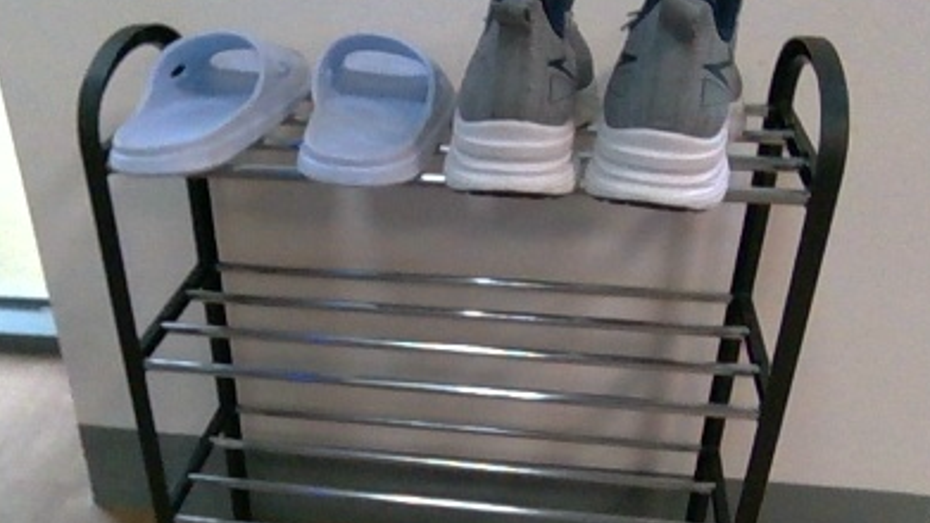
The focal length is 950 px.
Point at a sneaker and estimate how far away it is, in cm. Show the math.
Pixel: (669, 127)
Opposite edges: (613, 72), (740, 103)
Span in the image = √((740 − 613)² + (103 − 72)²) = 131 px
Physical span ≈ 7.8 cm
Distance = focal length × physical span ÷ span in the image = 950 × 7.8 ÷ 131 = 56.6 cm
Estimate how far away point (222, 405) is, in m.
1.016
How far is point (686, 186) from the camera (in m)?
0.569
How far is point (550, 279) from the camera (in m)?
0.893
